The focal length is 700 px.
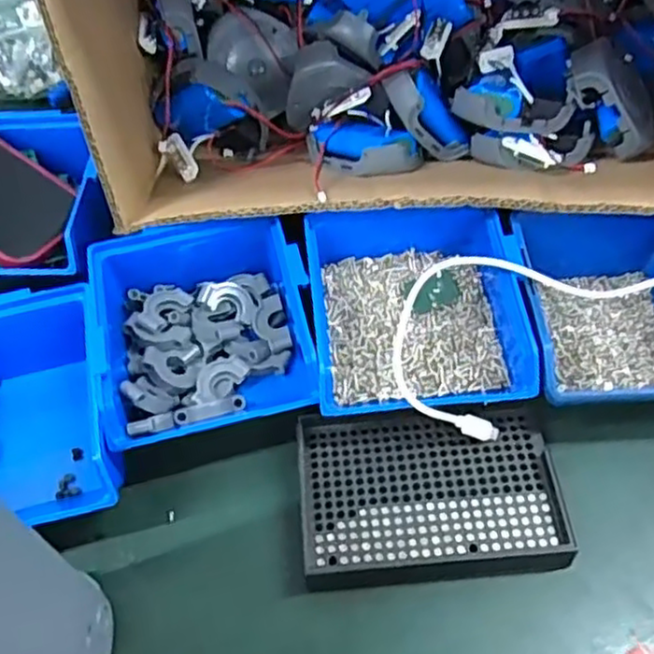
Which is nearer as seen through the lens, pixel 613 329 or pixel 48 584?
pixel 48 584

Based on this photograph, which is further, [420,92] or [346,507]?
[420,92]

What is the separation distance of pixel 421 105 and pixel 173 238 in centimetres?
17.8

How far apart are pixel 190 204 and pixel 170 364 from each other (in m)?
0.10

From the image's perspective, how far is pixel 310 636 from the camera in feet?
1.13

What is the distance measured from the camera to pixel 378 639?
1.108ft

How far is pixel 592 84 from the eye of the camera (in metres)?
0.44

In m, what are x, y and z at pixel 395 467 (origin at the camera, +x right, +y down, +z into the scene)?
(0.038, 0.077, 0.382)

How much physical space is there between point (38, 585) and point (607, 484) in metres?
0.28

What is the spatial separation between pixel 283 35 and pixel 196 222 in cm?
16.7

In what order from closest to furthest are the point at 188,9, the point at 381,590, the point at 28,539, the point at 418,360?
the point at 28,539, the point at 381,590, the point at 418,360, the point at 188,9

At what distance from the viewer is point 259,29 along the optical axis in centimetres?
49.0

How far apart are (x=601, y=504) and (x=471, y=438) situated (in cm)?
7.5

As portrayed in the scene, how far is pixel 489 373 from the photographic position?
0.40 meters

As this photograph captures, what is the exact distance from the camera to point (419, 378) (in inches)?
15.83

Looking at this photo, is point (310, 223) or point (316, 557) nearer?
point (316, 557)

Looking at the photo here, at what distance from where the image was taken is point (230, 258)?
459 millimetres

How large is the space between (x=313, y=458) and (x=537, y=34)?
1.050ft

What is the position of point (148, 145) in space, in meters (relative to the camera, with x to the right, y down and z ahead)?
(-0.121, -0.123, 0.471)

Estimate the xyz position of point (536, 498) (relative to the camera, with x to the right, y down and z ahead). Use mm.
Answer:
(110, 90, 365)

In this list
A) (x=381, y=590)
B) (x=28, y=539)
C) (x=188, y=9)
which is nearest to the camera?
(x=28, y=539)

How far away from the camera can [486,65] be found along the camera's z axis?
456 mm

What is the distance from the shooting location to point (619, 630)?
13.25 inches
